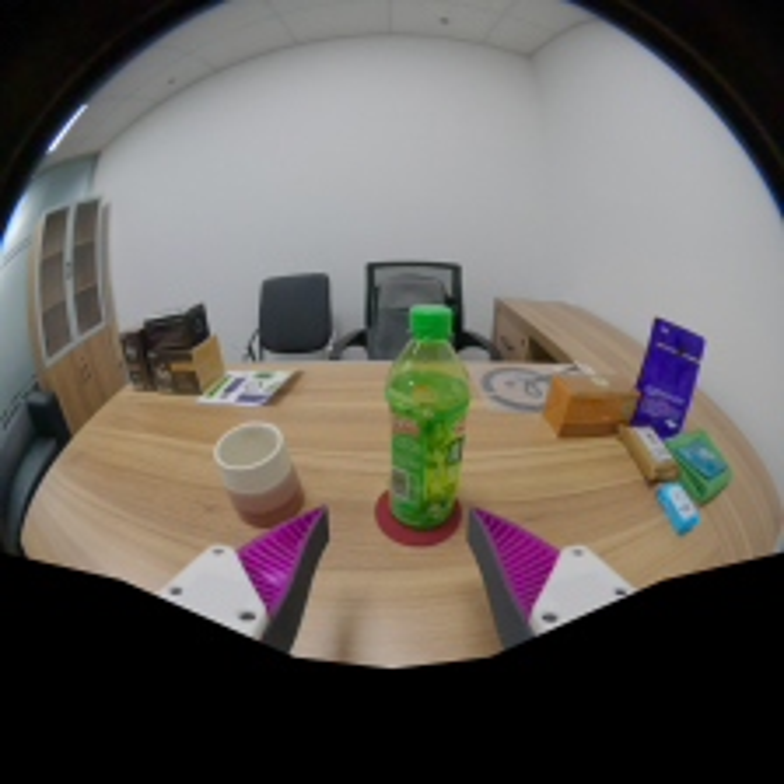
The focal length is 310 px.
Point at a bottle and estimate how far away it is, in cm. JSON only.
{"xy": [425, 425], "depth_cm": 21.3}
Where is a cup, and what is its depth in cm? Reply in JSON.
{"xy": [253, 467], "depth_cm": 24.1}
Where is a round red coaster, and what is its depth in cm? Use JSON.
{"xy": [418, 537], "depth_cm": 26.7}
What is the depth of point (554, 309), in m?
1.166
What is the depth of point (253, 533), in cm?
26.3
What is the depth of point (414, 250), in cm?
146.6
